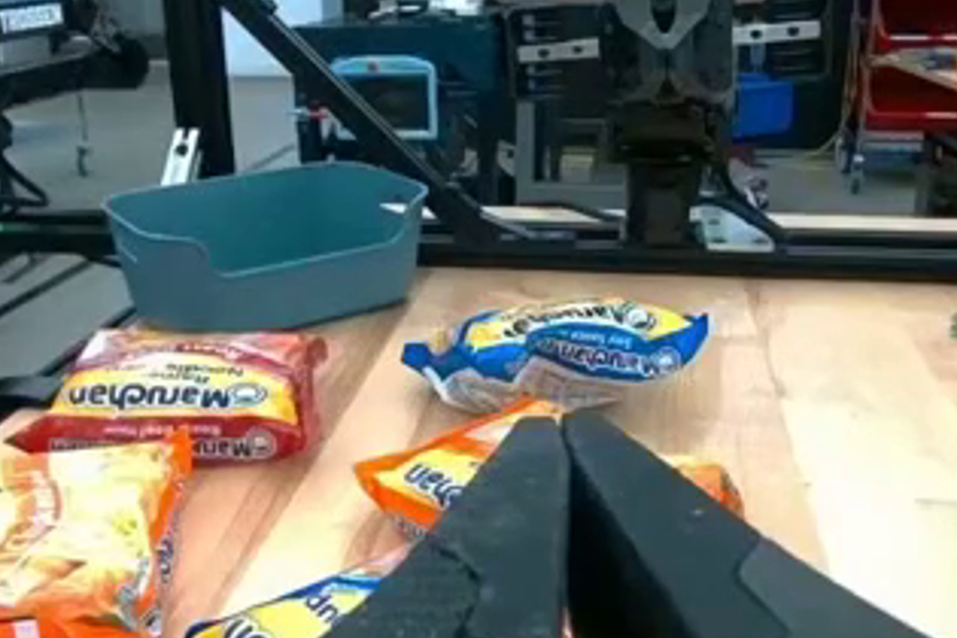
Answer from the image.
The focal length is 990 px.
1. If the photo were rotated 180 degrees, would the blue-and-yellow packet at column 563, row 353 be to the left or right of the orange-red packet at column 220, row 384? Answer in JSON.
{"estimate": "left"}
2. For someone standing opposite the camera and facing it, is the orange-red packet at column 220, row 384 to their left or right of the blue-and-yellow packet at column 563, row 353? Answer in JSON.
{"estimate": "right"}
